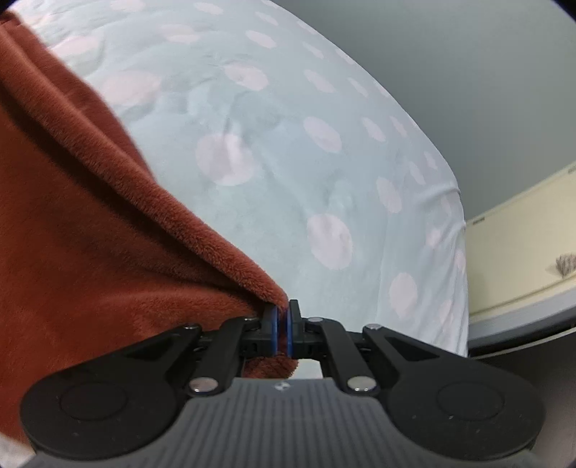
Question: Which is further into the scene, the cream-coloured cabinet at (515, 259) or the dotted sheet at (306, 144)?
Answer: the cream-coloured cabinet

Question: What's the range from the camera to the surface at (484, 178)? Roughly is fine.
Answer: 140 centimetres

Question: How far is the cream-coloured cabinet at (515, 259) located from the dotted sheet at (306, 144)? Roughly is fine.
Answer: 148 centimetres

